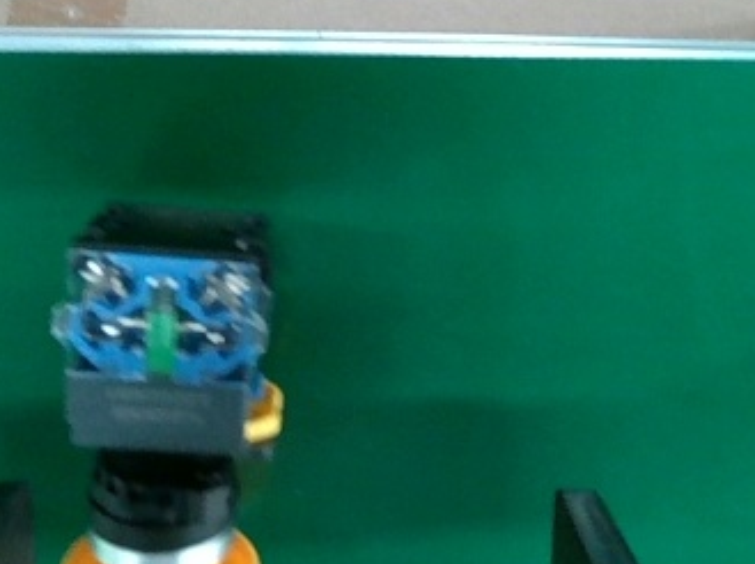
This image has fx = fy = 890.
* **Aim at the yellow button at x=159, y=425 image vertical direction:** up
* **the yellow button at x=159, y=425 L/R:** left
